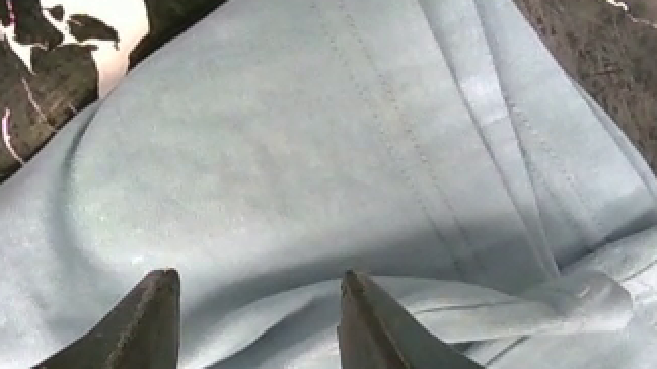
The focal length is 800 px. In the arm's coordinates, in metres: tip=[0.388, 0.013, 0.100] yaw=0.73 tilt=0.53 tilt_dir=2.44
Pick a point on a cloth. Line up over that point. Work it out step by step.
Cloth: pixel (368, 114)
Where the gripper would land: (283, 156)
Offset right in the picture ≈ 0.023 m
Offset up in the picture ≈ 0.014 m
Picture right, in the arm's axes = (cos(yaw), sin(yaw)) = (cos(0.73), sin(0.73)) = (0.745, 0.667)
Picture up, in the arm's axes = (-sin(yaw), cos(yaw)) = (-0.667, 0.745)
Move = offset right · picture right + offset up · picture up = 0.023 · (0.745, 0.667) + 0.014 · (-0.667, 0.745) = (0.008, 0.026) m
Target = tip + move = (0.388, 0.013) + (0.008, 0.026) = (0.396, 0.039) m
Distance to move = √(0.008² + 0.026²) = 0.027 m
Lined up before the move (within 0.02 m)? 0.027 ≥ 0.02, so no
